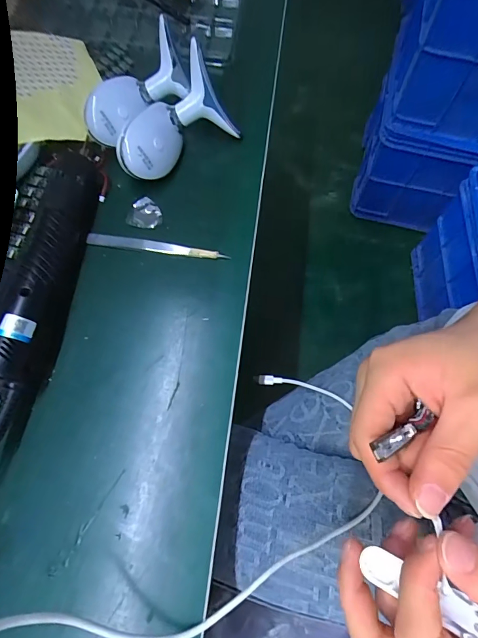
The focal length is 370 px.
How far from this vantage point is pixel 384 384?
0.663ft

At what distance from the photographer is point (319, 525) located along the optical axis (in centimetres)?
30.0

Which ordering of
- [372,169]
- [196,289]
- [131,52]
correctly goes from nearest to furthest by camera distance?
[196,289]
[131,52]
[372,169]

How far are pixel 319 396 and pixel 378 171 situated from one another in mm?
886

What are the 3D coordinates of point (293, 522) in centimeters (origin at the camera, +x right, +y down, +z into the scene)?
(4.4, 16.7, 30.2)

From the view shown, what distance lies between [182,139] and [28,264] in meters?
0.180

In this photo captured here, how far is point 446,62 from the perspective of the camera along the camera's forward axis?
0.772m

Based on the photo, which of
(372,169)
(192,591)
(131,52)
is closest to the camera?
(192,591)

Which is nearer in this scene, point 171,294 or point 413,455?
point 413,455

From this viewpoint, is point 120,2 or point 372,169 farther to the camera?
point 372,169

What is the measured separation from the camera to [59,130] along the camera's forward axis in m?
0.328

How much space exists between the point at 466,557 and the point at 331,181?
4.268ft

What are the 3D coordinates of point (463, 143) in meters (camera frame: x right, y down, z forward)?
(0.548, -0.430, 0.895)

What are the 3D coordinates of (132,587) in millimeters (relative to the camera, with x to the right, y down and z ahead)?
(-66, 167, 227)

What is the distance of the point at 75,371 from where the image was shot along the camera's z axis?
0.274 meters

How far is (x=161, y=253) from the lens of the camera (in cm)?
31.5

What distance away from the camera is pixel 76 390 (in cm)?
26.8

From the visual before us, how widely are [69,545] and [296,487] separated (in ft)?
0.588

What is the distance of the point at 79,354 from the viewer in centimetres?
28.1

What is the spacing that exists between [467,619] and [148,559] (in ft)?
0.578

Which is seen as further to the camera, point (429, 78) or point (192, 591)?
point (429, 78)

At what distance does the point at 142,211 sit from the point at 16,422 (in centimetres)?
19.7

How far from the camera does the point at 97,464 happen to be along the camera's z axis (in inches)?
9.91
